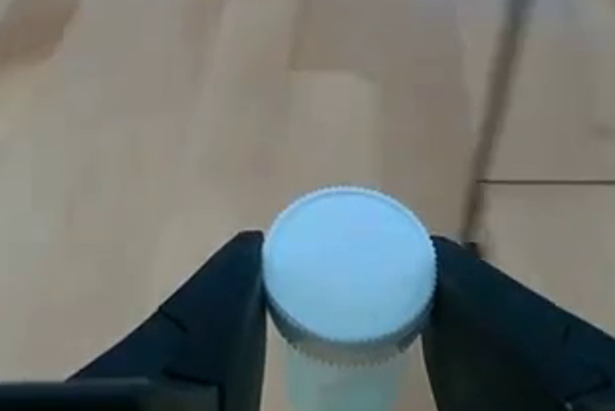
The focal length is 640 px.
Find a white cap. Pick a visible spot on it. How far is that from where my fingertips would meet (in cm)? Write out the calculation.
Where the fingertips would meet: at (351, 274), depth ≈ 11.0 cm
White cap: at (350, 251), depth ≈ 9.8 cm
Ahead = object depth - fingertip depth = 9.8 - 11.0 = -1.2 cm
Right of the fingertips ≈ -0.1 cm
Down from the fingertips ≈ -0.5 cm
Straight-line distance = √(ahead² + right² + down²) = √((-1.2)² + (-0.1)² + (-0.5)²) = 1.3 cm
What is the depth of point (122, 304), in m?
0.264
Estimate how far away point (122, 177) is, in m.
0.311
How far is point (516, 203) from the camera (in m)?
0.230
